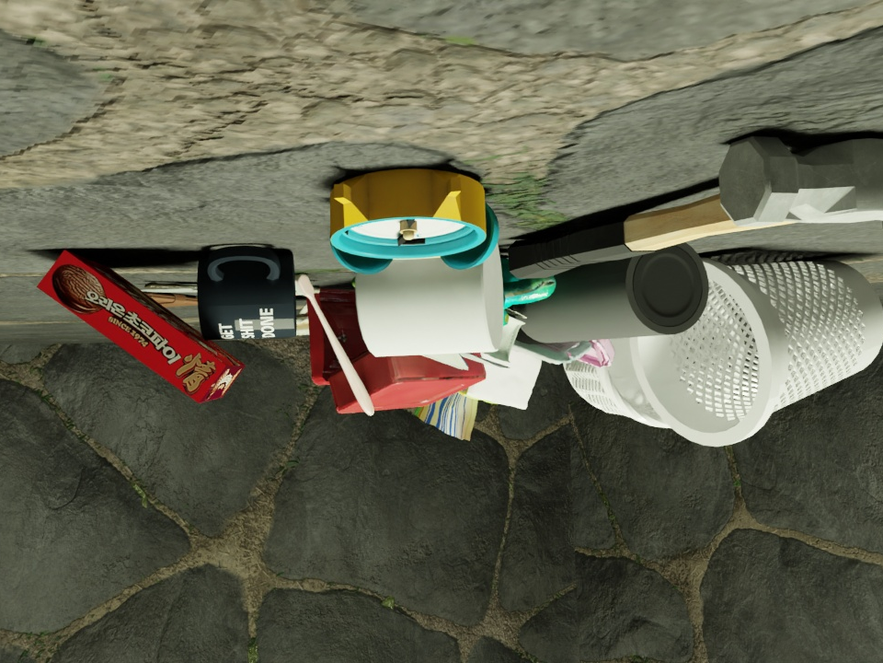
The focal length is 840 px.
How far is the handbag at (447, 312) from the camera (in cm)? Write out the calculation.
Edges: (361, 332), (521, 322)
True span across the view: about 16.1 cm
Span in pixels = sqrt((521 - 361)^2 + (332 - 322)^2) = 160 px
Depth = focal length * true span / span in pixels = 840 * 16.1 / 160 = 84.5 cm
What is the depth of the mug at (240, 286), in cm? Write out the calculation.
Edges: (197, 291), (295, 291)
True span across the view: about 8.2 cm
Span in pixels = 295 - 197 = 98 px
Depth = focal length * true span / span in pixels = 840 * 8.2 / 98 = 70.3 cm
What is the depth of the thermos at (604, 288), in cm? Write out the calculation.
Edges: (522, 326), (709, 286)
True span across the view: about 18.3 cm
Span in pixels = sqrt((709 - 522)^2 + (326 - 286)^2) = 191 px
Depth = focal length * true span / span in pixels = 840 * 18.3 / 191 = 80.5 cm
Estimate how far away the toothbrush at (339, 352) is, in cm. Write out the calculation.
Edges: (297, 276), (373, 414)
True span across the view: about 16.9 cm
Span in pixels = sqrt((373 - 297)^2 + (414 - 276)^2) = 158 px
Depth = focal length * true span / span in pixels = 840 * 16.9 / 158 = 89.8 cm
